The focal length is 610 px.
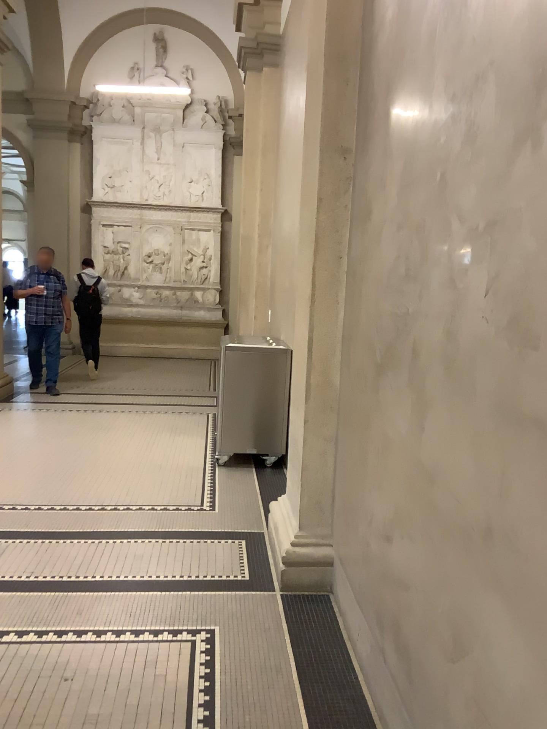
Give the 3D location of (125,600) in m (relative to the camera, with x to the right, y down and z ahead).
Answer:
(-0.70, 1.12, 2.86)

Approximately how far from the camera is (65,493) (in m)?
4.14

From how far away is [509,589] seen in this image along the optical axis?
1.27 metres

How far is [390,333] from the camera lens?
7.23 feet

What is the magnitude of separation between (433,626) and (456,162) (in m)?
1.28

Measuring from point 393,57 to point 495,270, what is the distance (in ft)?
4.16

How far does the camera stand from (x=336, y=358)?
9.88 ft

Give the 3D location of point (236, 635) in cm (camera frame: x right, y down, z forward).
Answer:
(-16, 118, 262)

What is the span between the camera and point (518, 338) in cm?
127

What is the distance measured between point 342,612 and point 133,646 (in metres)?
0.93

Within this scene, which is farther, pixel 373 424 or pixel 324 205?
pixel 324 205

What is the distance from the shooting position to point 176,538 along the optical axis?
141 inches

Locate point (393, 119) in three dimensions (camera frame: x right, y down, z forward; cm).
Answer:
(43, -88, 221)

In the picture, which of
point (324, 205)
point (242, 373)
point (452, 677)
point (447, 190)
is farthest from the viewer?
point (242, 373)

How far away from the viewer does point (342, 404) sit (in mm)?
3039

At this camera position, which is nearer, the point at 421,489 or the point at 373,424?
the point at 421,489

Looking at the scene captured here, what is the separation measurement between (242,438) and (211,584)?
6.44ft

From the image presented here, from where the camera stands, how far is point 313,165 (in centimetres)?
290

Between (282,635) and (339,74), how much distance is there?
2.55 m

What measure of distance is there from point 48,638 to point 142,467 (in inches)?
86.0

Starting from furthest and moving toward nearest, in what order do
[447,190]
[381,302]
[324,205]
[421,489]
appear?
1. [324,205]
2. [381,302]
3. [421,489]
4. [447,190]

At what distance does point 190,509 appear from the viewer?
4004 mm

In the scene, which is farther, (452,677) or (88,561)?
(88,561)
